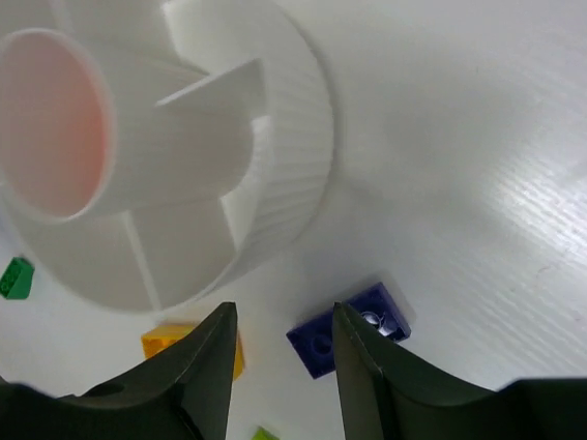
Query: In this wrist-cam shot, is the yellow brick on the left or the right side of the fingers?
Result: left
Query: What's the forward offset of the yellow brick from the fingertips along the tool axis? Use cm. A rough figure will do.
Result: 5
